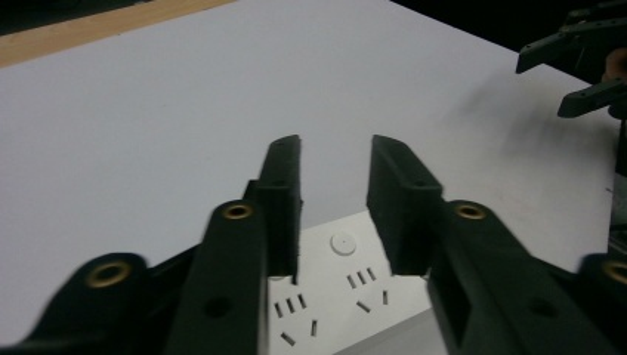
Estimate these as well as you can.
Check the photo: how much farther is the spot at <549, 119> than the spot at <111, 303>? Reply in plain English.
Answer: Relative to the spot at <111, 303>, the spot at <549, 119> is further back by 31.1cm.
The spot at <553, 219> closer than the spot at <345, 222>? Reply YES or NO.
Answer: NO
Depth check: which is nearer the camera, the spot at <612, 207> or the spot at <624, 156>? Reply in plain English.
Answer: Comparing the spot at <612, 207> with the spot at <624, 156>, the nearer to the camera is the spot at <612, 207>.
